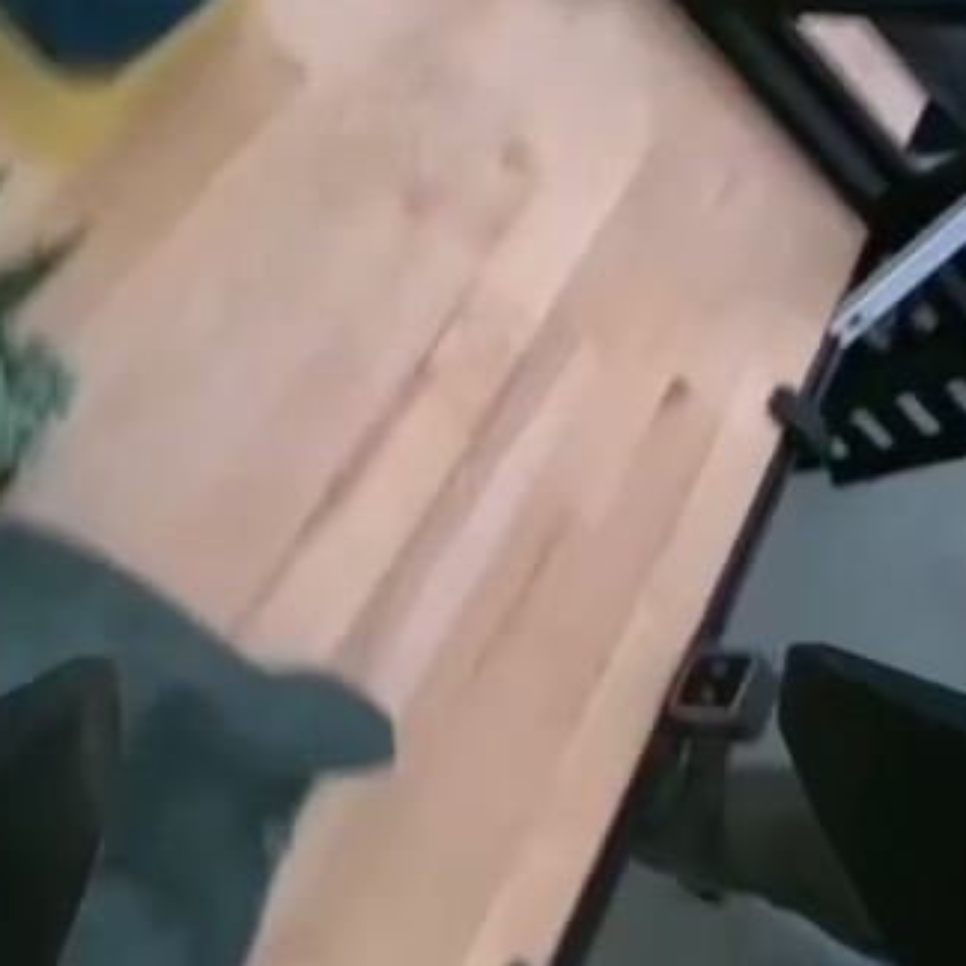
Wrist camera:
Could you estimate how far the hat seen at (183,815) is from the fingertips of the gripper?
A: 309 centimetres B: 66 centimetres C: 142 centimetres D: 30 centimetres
D: 30 centimetres
